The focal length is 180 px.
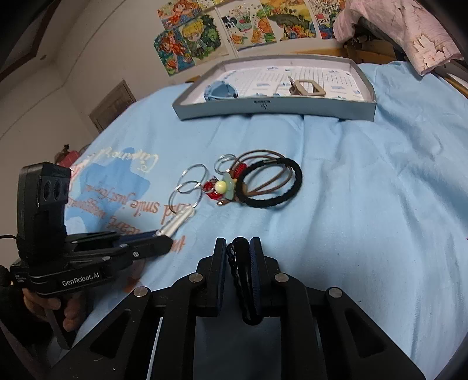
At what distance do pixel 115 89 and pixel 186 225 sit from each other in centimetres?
187.3

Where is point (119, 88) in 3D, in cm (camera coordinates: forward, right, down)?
(120.6, -110.0, -103.1)

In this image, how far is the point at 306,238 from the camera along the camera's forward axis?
0.357 ft

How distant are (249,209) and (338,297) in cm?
9.9

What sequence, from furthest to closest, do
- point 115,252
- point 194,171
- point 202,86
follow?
point 202,86
point 194,171
point 115,252

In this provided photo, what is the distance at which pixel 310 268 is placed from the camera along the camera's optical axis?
94 mm

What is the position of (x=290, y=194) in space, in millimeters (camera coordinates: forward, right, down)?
(133, 43, -2)

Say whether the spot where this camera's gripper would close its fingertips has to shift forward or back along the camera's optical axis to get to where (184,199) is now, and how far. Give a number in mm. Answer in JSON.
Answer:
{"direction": "forward", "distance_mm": 61}

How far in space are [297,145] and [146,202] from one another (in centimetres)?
19.8

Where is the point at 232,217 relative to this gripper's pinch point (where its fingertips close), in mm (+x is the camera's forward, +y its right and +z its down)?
(20, -4, -19)

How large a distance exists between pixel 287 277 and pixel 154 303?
0.063 metres

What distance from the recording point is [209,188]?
0.615 ft

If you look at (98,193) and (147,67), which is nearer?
(98,193)

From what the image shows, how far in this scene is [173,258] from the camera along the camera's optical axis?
5.47 inches

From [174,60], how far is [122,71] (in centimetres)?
58.0

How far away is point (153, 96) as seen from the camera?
389mm

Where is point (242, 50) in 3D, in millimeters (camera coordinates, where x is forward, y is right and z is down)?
(852, 44, -916)

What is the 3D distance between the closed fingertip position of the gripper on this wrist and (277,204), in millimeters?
44

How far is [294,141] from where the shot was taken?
192 millimetres

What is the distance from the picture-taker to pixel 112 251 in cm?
11.2

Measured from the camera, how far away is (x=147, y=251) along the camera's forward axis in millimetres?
137

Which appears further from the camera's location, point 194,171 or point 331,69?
point 331,69

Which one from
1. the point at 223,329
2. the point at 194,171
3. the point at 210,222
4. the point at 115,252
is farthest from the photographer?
the point at 194,171

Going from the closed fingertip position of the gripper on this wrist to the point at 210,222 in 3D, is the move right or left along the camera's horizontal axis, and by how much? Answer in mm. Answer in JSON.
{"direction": "left", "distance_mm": 22}

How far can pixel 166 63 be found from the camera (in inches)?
39.32

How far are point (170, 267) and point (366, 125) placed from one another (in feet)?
0.835

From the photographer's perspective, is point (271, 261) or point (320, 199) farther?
point (320, 199)
